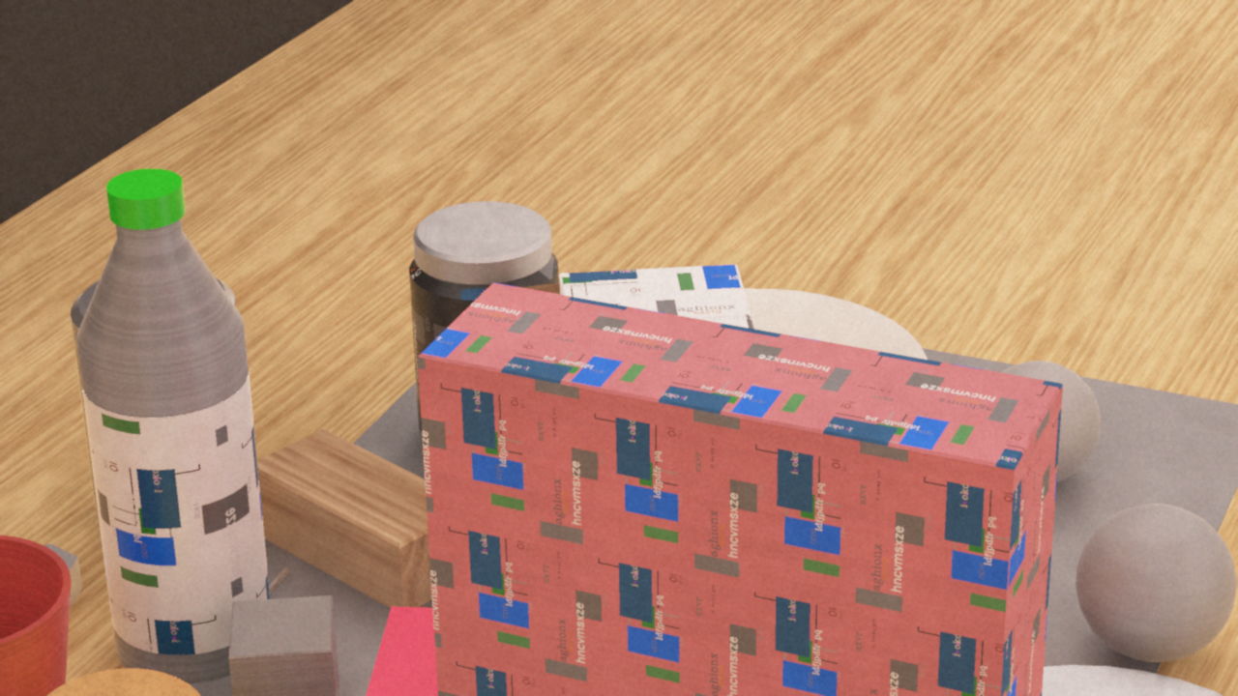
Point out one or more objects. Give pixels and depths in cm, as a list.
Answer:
- block (283, 648): 108.9 cm
- ball (1156, 583): 110.2 cm

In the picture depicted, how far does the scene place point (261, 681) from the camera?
3.579 feet

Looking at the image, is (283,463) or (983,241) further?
(983,241)

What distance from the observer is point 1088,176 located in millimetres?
1583

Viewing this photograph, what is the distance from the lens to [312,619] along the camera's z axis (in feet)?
3.633

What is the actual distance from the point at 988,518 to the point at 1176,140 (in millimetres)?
917

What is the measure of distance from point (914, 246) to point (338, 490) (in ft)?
1.425

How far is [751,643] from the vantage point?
2.658 feet

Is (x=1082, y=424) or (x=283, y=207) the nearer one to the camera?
(x=1082, y=424)

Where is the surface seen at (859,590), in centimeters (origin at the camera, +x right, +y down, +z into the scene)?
(7.0, 7.1, 78.6)

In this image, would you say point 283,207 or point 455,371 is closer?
point 455,371

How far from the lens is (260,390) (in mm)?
1370

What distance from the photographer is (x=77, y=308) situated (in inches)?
47.72

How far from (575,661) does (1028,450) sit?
167 mm

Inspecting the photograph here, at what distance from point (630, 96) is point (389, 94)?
0.154 meters

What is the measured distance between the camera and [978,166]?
1.598 metres

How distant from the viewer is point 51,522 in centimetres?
125.9

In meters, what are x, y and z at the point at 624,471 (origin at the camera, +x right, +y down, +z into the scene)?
(0.002, 0.037, 0.800)
